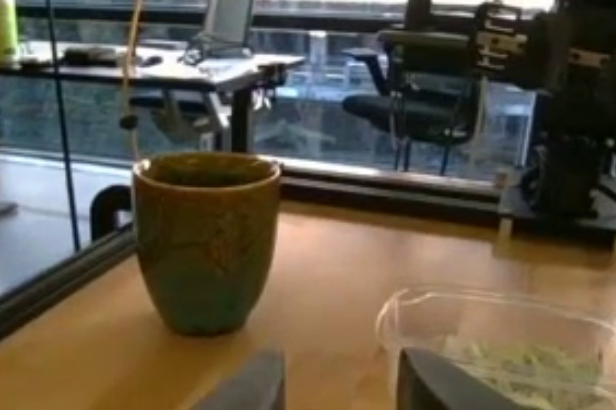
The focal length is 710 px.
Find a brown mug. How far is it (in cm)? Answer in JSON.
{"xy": [204, 193], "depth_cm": 44.1}
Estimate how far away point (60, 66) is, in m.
2.216
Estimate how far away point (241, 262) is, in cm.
46.9
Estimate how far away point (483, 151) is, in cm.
281.9
